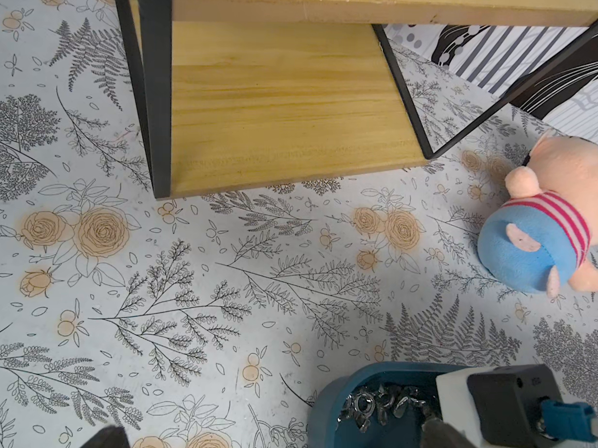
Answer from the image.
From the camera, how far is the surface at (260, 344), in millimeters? Approximately 256 millimeters.
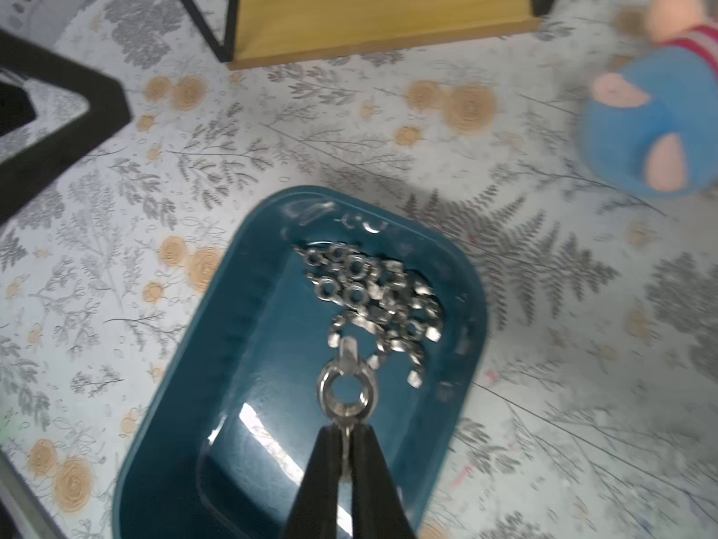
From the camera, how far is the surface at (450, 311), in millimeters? Approximately 221 millimeters.
